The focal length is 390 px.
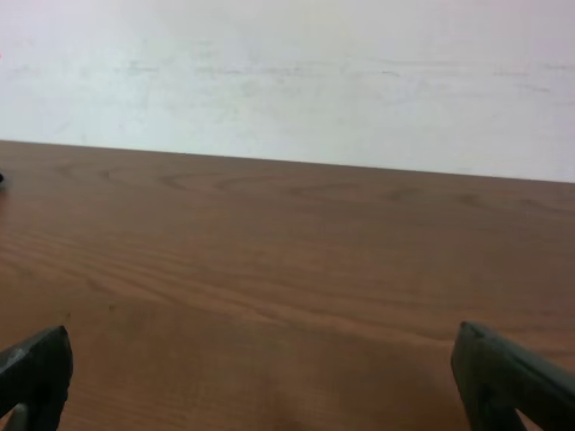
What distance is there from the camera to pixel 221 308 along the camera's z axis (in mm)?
345

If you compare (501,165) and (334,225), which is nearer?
(334,225)

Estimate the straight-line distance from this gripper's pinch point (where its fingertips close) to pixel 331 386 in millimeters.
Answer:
208

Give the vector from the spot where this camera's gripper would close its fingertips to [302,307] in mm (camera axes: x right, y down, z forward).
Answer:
(20, 47, 252)

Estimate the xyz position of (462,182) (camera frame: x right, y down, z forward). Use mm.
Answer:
(244, -46, 561)

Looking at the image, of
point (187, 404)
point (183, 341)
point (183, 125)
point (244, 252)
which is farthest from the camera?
point (183, 125)

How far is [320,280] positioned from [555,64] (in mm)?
395

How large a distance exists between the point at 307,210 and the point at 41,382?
0.425m

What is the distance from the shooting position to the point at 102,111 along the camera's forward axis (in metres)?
0.655

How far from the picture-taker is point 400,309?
0.346 meters

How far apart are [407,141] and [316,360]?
1.244 feet

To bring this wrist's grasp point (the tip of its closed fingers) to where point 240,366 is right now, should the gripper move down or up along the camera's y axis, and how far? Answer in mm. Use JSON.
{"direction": "down", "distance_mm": 80}

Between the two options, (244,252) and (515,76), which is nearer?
(244,252)

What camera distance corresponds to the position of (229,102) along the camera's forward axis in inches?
23.54

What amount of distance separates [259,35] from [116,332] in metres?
0.430

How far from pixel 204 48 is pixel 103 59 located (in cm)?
18.1

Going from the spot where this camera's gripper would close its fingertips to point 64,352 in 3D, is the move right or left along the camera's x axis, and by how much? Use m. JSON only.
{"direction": "left", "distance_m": 0.046}

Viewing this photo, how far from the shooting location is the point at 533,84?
0.502 meters

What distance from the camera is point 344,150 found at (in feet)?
1.959

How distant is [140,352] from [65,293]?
11.8cm

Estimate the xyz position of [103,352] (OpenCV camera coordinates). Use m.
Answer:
(-0.147, 0.110, 0.299)

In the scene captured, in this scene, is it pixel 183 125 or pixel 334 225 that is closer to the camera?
pixel 334 225

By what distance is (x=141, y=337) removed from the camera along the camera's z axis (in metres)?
0.315

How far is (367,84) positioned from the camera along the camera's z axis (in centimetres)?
54.3

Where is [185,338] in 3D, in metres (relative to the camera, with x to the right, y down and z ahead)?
(-0.085, 0.101, 0.315)

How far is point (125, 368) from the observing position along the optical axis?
0.944ft

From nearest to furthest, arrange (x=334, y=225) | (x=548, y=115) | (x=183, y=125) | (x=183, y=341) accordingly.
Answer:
(x=183, y=341) → (x=334, y=225) → (x=548, y=115) → (x=183, y=125)
